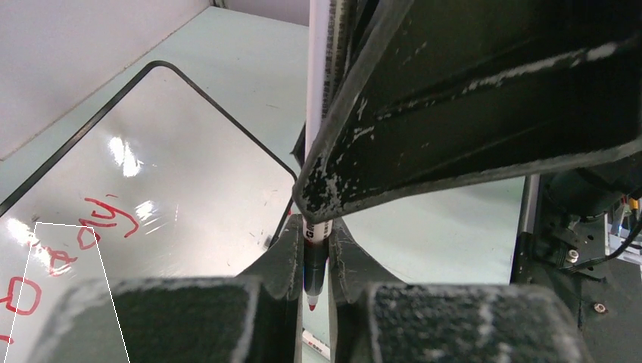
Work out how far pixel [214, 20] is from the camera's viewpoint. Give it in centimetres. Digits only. 70.9
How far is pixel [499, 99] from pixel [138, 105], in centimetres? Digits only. 31.1
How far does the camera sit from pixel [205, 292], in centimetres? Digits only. 3.4
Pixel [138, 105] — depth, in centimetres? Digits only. 29.5
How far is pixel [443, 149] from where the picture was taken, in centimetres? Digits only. 7.7
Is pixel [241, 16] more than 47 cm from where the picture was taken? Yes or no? Yes.
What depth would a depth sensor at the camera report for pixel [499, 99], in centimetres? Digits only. 6.8
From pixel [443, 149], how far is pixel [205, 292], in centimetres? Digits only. 6.2
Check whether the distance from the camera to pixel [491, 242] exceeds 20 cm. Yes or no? Yes.
